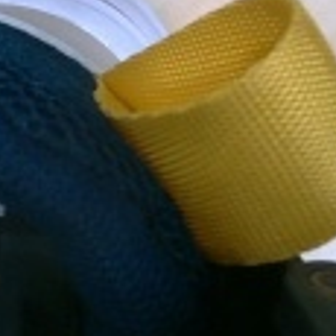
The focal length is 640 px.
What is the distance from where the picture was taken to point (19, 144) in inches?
2.88

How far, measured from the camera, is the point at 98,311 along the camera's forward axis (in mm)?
74

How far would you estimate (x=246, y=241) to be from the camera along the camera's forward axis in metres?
0.078

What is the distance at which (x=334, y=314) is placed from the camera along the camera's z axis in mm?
74

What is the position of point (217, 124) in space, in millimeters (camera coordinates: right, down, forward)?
(5, -5, 72)

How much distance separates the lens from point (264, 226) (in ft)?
0.253

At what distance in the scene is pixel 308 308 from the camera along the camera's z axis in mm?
75

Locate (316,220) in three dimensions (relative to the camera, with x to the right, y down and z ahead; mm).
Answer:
(16, 6, 76)

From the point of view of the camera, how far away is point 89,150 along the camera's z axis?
0.075 meters

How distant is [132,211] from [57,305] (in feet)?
0.049

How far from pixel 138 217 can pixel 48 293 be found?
0.049ft

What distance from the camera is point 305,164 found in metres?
0.073

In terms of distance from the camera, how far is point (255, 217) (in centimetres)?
7.7

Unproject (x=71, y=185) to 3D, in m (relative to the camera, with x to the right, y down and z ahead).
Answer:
(-0.011, 0.002, 0.073)
